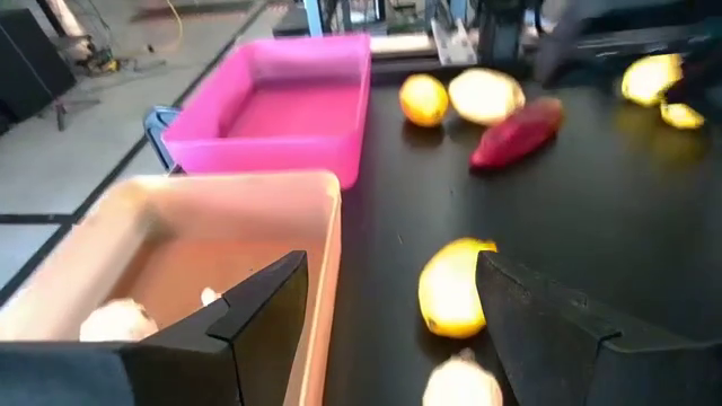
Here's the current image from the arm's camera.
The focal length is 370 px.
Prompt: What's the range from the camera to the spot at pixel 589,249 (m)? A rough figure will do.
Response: 0.28

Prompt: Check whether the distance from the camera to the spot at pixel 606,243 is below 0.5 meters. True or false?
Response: true

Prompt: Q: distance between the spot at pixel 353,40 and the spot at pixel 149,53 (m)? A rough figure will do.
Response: 3.56

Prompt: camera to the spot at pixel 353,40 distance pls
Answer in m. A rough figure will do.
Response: 0.50

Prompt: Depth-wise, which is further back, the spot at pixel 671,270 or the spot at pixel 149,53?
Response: spot at pixel 149,53

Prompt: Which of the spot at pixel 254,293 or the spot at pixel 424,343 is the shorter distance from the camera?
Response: spot at pixel 254,293

